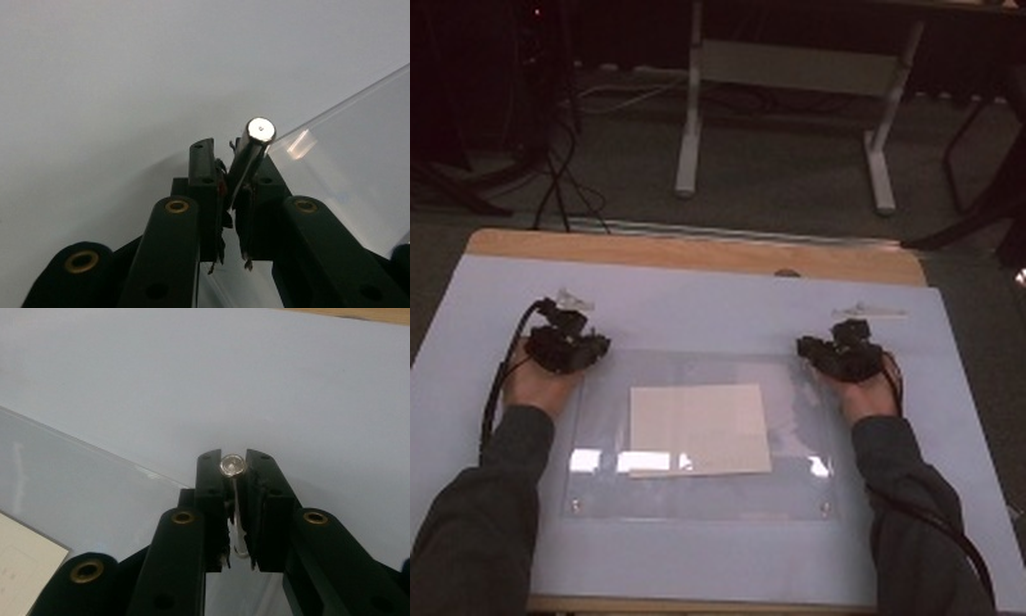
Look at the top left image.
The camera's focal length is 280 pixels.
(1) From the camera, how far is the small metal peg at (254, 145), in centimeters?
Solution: The small metal peg at (254, 145) sits about 6.4 centimeters away.
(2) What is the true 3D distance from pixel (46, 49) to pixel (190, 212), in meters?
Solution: roughly 0.131 meters
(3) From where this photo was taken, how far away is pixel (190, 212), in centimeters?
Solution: It's about 7.0 centimeters away.
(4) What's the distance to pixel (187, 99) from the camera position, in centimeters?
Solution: Estimated at 13.9 centimeters.
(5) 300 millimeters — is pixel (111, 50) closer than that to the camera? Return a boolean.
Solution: true
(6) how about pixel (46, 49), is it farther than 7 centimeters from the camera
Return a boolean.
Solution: true
